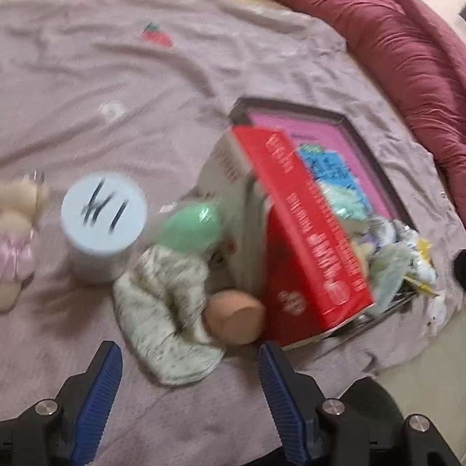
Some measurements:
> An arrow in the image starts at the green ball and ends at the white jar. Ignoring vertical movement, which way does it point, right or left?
left
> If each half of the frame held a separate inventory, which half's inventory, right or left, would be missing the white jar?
right
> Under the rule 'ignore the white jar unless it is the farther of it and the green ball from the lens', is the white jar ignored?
yes
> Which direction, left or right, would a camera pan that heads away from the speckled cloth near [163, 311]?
right
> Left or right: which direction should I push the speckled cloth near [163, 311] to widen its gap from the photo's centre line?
left
